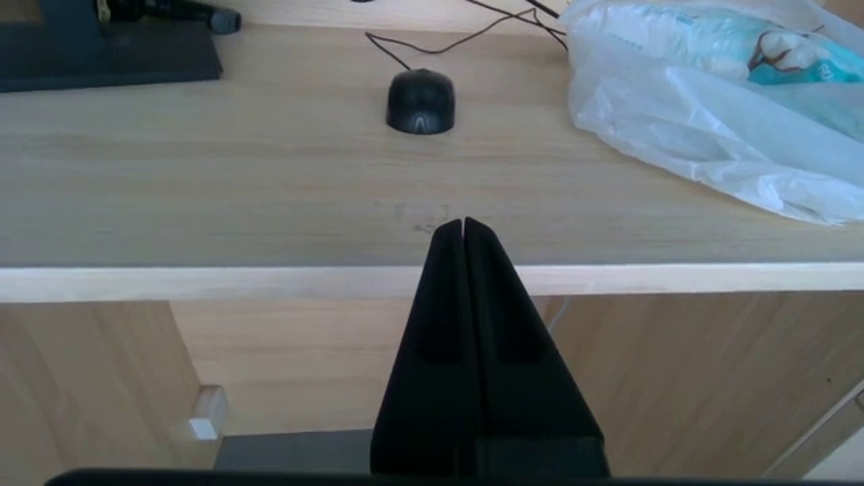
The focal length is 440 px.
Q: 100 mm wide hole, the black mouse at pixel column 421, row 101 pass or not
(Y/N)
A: Y
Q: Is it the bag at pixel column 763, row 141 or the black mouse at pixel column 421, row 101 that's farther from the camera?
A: The black mouse is the more distant one.
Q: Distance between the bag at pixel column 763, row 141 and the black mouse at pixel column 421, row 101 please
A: Just about 22.6 cm.
